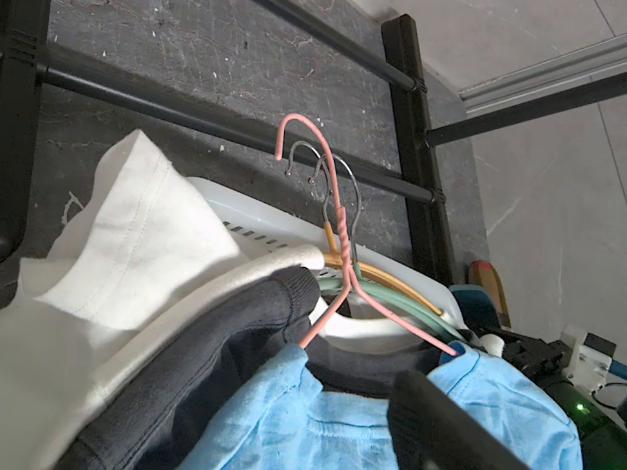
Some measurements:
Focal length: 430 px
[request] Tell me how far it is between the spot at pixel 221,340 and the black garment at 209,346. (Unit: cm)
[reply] 0.8 cm.
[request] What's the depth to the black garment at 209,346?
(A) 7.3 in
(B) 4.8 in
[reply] (A)
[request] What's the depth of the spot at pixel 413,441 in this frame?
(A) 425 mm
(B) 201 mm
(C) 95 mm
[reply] (C)
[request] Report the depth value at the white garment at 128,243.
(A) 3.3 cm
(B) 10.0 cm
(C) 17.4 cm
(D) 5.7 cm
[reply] (C)
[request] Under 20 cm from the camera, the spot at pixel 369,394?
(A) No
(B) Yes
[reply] (A)
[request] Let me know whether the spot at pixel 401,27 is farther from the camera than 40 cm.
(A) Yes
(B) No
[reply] (A)
